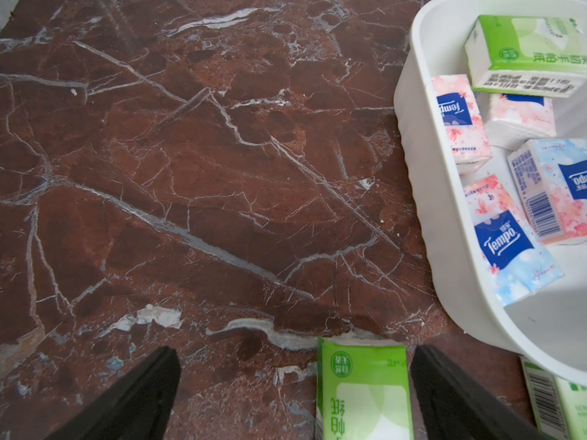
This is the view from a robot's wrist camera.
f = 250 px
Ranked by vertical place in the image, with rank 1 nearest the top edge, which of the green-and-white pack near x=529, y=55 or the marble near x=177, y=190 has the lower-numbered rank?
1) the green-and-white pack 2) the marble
1
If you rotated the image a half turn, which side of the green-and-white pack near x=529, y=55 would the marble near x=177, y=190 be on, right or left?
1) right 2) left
1
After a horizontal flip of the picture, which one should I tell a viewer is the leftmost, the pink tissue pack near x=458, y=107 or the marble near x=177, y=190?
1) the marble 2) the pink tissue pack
2
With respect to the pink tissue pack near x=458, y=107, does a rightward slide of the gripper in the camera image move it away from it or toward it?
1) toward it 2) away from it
1
